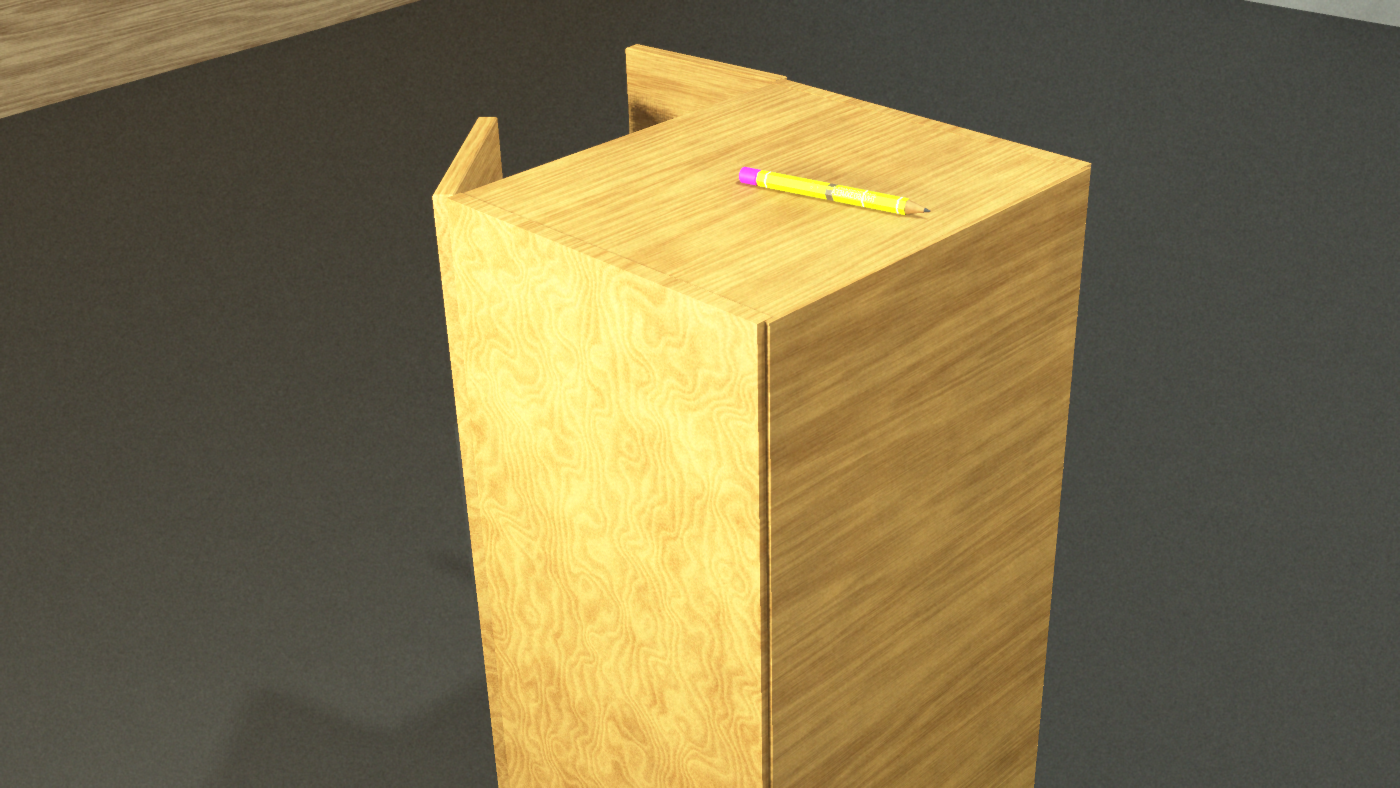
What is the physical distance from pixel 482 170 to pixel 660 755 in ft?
1.377

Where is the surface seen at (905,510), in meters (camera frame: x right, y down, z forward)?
(0.131, 0.074, 1.049)

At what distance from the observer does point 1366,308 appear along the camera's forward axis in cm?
234.3

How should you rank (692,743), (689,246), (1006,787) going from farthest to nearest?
(1006,787)
(692,743)
(689,246)

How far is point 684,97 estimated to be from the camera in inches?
51.77

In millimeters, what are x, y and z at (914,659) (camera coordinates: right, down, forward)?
(146, 180, 1120)

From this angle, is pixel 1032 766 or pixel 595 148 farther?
pixel 1032 766

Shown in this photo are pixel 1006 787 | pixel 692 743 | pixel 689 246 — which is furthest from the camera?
pixel 1006 787

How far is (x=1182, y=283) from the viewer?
2.431 metres

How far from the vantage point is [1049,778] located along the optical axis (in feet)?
4.960

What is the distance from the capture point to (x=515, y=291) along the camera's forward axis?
103.9cm

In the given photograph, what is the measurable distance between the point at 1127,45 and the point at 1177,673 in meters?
2.122

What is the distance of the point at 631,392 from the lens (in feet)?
3.246

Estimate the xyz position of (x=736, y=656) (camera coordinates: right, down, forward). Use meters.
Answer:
(0.022, 0.161, 1.010)

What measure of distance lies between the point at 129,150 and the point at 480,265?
2231 millimetres

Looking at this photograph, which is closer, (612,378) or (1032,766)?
(612,378)

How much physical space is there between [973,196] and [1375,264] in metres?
1.664

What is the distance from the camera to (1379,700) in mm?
1595

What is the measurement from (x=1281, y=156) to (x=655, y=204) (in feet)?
6.983

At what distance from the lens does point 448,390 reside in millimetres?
2201

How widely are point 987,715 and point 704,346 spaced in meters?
0.455

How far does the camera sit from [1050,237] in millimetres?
1067

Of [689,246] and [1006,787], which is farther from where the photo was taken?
[1006,787]
